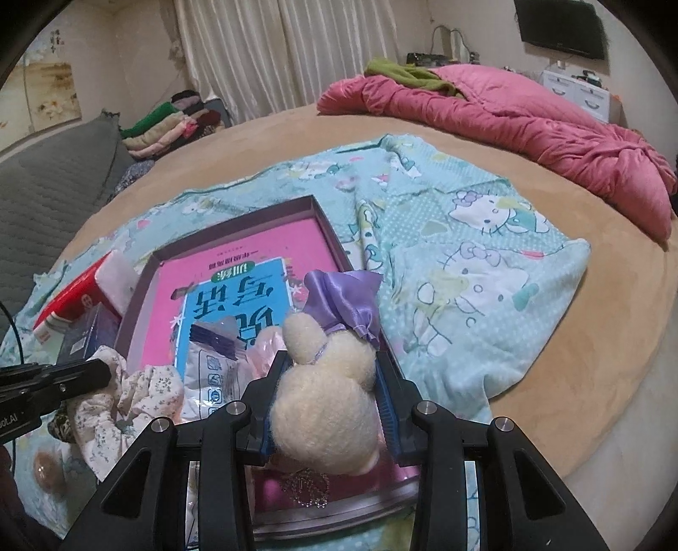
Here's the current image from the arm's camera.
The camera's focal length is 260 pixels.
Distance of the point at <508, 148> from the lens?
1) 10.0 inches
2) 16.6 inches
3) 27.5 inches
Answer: 2
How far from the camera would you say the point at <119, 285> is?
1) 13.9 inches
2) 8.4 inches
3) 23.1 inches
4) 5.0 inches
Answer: 2
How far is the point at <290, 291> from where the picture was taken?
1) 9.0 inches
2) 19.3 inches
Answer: 1
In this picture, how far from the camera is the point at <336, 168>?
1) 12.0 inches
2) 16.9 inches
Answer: 2
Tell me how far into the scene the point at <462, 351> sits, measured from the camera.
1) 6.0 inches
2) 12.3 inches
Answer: 1
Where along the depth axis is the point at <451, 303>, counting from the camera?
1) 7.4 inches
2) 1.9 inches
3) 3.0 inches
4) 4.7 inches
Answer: 1
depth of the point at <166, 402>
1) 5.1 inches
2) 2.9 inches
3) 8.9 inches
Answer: 1
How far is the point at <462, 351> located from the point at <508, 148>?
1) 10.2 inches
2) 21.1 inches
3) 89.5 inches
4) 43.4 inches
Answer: 2
